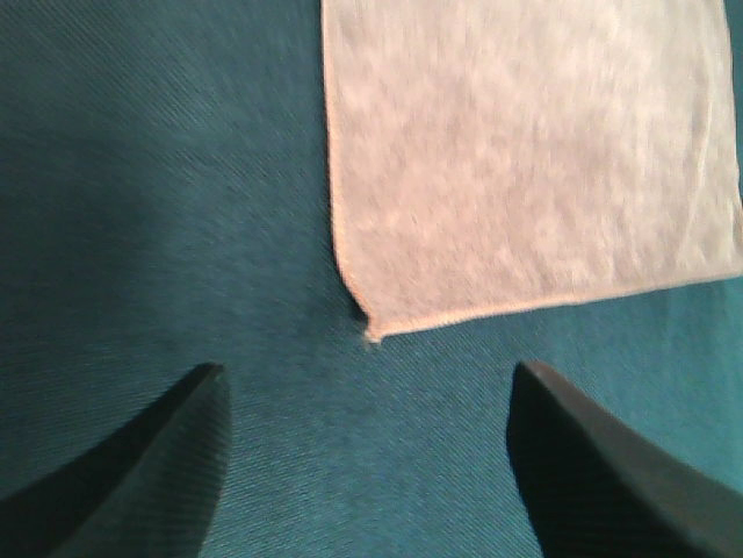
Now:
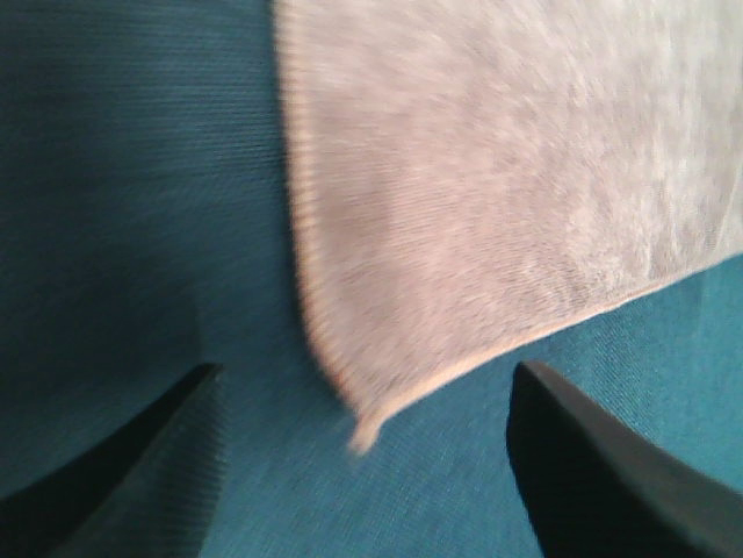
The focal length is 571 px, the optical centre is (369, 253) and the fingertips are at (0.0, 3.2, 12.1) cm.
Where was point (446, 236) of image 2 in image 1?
[437, 218]
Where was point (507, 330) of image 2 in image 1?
[488, 297]
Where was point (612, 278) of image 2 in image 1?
[577, 275]
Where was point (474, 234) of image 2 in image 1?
[459, 221]
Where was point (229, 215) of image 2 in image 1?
[279, 181]
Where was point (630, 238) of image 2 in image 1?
[594, 247]
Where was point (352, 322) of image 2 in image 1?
[367, 263]
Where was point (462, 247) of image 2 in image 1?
[450, 228]
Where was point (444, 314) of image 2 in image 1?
[436, 275]
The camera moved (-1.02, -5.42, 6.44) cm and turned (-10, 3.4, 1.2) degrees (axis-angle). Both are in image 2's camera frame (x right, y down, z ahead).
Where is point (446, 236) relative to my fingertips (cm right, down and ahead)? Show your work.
Same point in image 1: (437, 218)
Lens distortion: small
Corrected for the turn = (437, 218) rotated by (10, -3.4, -1.2) degrees = (402, 115)
Shift in y = 115 - 236 = -121 px
Pixels from centre = 115 - 253 = -138 px
Depth = (focal length · move down - pixels from centre · move ahead) / shift = (571 · (-5.42) - (-138) · 6.44) / (-121) = (-3094.82 - (-888.72)) / (-121) = -2206.1 / (-121) = 18.2 cm
Right of the camera = (x - centre x) · depth / focal length = (446 - 369) · 18.2 / 571 = 2.5 cm
Down from the camera = (y - centre y) · depth / focal length = (236 - 253) · 18.2 / 571 = -0.5 cm
Offset = (right, down, depth) - fingertips = (2.5, -0.5, 18.2) - (0.0, 3.2, 12.1) = (2.5, -3.7, 6.1) cm
Is that point where the fingertips would close? no
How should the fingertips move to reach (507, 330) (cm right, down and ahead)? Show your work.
Same point in image 1: (488, 297)
Lens distortion: small
Corrected for the turn = (488, 297) rotated by (10, -3.4, -1.2) degrees = (453, 195)
Shift in y = 195 - 330 = -135 px
Pixels from centre = 195 - 253 = -58 px
Depth = (focal length · move down - pixels from centre · move ahead) / shift = (571 · (-5.42) - (-58) · 6.44) / (-135) = (-3094.82 - (-373.52)) / (-135) = -2721.3 / (-135) = 20.2 cm
Right of the camera = (x - centre x) · depth / focal length = (507 - 369) · 20.2 / 571 = 4.9 cm
Down from the camera = (y - centre y) · depth / focal length = (330 - 253) · 20.2 / 571 = 2.7 cm
Offset = (right, down, depth) - fingertips = (4.9, 2.7, 20.2) - (0.0, 3.2, 12.1) = (4.9, -0.5, 8.1) cm
Is that point where the fingertips would close? no
